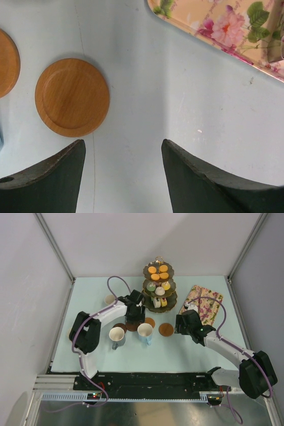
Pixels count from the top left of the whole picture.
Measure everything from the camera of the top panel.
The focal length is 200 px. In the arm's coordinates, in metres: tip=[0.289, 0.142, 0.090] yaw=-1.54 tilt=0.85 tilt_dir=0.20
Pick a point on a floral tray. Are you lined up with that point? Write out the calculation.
Floral tray: pixel (223, 25)
Going straight down, the gripper lands at: (136, 133)
Error right in the picture ≈ 0.088 m
Error up in the picture ≈ 0.108 m
Picture right, in the arm's axes = (cos(yaw), sin(yaw)) = (cos(-1.54), sin(-1.54)) = (0.031, -1.000)
Picture up, in the arm's axes = (-sin(yaw), cos(yaw)) = (1.000, 0.031)
Move = error right × picture right + error up × picture up = 0.088 × (0.031, -1.000) + 0.108 × (1.000, 0.031) = (0.111, -0.085) m
Target = tip + move = (0.289, 0.142) + (0.111, -0.085) = (0.400, 0.057) m
Distance to move = √(0.111² + (-0.085)²) = 0.140 m
Lined up (within 0.02 m)? 0.140 ≥ 0.02, so no
